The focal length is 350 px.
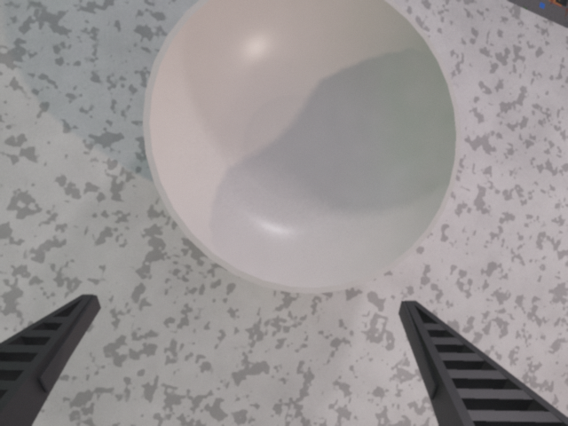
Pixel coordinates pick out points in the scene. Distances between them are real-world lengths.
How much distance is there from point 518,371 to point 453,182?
0.545 ft

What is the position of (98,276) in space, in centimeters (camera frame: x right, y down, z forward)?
(-10.7, 3.7, 20.3)

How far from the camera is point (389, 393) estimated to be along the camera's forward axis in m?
0.236

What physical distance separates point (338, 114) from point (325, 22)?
5.3cm

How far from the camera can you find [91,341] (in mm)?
202

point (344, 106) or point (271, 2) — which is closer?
point (271, 2)

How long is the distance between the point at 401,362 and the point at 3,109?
0.941 ft

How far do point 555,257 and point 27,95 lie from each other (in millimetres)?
367

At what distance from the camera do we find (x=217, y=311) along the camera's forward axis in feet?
0.708

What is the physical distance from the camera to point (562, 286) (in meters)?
0.264

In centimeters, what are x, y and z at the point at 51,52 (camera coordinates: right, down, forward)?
(-13.3, -9.1, 20.0)

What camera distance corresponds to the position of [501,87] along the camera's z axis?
25.7 cm

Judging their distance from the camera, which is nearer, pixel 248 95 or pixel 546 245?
pixel 248 95

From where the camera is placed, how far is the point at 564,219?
0.266 m

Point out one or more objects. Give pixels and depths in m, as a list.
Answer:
- bowl (302, 138): 0.224 m

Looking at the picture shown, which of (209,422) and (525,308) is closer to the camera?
(209,422)

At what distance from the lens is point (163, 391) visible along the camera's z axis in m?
0.209

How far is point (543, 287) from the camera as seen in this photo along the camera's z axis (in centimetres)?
26.1
